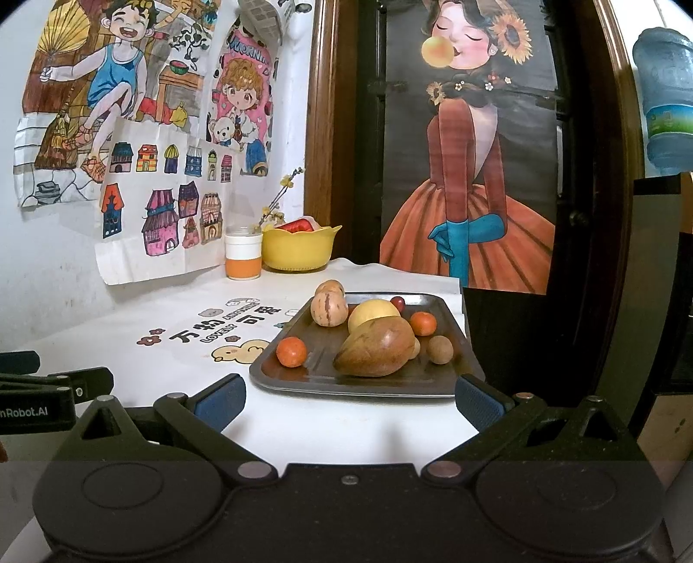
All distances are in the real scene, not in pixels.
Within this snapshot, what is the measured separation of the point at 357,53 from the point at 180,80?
74.4 centimetres

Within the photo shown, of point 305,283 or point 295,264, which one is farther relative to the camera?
point 295,264

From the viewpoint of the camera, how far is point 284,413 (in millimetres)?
234

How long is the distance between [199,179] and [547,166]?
1.028m

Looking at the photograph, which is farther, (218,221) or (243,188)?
(243,188)

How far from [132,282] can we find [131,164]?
187 millimetres

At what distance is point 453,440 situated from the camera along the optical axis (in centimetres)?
20.6

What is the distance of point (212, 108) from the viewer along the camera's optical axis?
542mm

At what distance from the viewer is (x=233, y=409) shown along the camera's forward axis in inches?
4.60

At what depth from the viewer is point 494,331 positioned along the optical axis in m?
1.064

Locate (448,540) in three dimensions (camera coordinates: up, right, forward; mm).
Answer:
(-35, 14, 36)

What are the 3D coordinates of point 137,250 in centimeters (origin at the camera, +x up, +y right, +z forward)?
(7.8, -34.3, 43.9)

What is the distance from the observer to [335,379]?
289mm

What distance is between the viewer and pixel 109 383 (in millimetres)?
163

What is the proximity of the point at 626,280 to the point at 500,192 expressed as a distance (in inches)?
19.56

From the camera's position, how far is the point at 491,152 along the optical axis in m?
0.910

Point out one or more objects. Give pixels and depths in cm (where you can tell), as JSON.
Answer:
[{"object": "brown-green mango", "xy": [377, 351], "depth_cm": 27.2}, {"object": "yellow bowl", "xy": [298, 248], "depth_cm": 70.2}, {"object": "dark grey metal tray", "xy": [433, 381], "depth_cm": 28.0}, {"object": "pale yellow lemon", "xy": [368, 312]}, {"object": "orange band", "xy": [243, 269]}]

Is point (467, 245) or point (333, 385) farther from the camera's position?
point (467, 245)
